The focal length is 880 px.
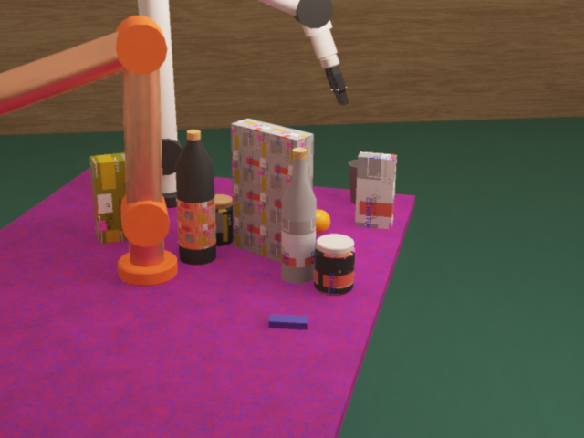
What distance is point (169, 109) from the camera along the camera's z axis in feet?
7.564

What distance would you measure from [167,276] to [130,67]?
477mm

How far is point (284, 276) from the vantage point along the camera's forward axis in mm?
1975

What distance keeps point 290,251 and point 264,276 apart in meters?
0.103

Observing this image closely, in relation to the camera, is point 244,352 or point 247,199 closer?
point 244,352

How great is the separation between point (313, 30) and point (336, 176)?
2455 mm

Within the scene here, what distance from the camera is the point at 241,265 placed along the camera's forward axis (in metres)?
2.049

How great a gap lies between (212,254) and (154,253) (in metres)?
0.160

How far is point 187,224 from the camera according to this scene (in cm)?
201.0

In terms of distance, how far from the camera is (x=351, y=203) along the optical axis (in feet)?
7.956

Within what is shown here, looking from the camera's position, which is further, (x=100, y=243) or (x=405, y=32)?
(x=405, y=32)

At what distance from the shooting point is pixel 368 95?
5.702 metres

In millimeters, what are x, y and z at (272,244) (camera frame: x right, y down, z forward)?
(-46, 59, 2059)

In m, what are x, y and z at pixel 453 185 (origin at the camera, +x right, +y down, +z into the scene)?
(0.865, -0.178, 4.677)

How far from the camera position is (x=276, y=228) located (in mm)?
2035

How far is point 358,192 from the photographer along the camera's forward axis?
2235 millimetres

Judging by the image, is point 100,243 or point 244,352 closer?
point 244,352

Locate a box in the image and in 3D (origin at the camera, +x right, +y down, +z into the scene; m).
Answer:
[263, 182], at (-0.066, -0.083, 2.020)
